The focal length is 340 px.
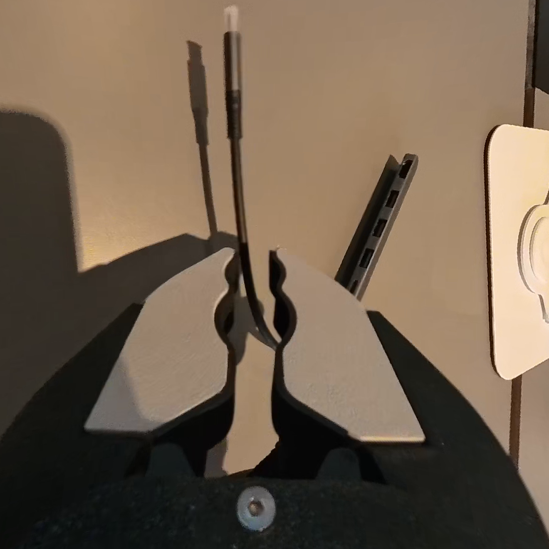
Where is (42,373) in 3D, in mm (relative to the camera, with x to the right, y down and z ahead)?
(-93, 40, 128)

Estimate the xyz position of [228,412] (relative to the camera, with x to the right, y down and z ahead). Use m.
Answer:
(-0.010, 0.031, 0.074)

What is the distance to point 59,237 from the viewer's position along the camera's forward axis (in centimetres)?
12.9

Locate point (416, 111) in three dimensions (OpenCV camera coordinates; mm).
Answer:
(99, -115, 244)

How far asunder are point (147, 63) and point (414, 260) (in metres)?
0.206

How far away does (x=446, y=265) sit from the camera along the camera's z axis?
0.887 feet

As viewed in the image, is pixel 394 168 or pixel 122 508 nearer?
pixel 122 508

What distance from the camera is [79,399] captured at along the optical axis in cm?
6.6

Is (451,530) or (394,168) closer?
(451,530)

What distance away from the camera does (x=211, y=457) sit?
16.9 cm

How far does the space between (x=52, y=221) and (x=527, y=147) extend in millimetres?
386

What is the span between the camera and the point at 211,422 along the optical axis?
70 mm

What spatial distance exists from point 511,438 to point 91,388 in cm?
40.7

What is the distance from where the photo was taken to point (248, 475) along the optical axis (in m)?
0.181

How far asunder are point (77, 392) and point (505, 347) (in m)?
0.352

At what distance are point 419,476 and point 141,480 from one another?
4.7 centimetres

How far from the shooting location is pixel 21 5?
0.119 m

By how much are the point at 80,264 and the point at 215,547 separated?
122mm

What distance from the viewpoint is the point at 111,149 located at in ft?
0.454

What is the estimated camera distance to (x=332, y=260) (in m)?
0.208
